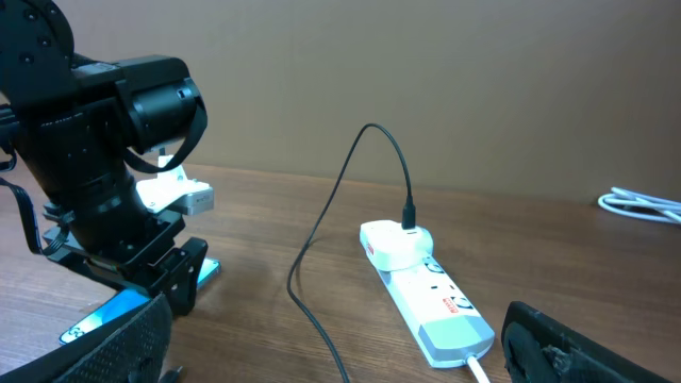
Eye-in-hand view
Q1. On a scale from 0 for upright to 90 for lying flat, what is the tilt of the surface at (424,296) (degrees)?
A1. 85 deg

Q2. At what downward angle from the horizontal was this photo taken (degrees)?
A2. 26 deg

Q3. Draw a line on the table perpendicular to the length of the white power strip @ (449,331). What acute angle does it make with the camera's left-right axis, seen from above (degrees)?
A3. 22 deg

